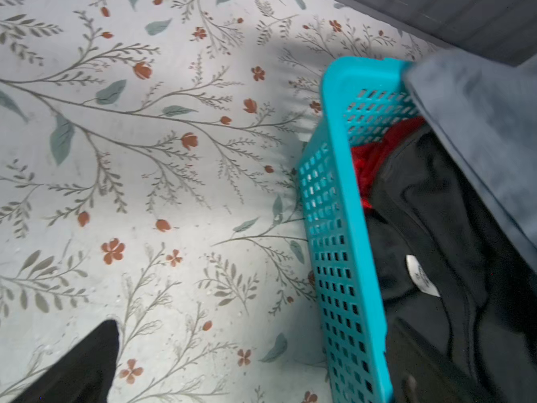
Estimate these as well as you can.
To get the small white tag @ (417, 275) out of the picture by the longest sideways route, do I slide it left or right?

left

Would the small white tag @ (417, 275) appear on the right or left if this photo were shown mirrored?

left

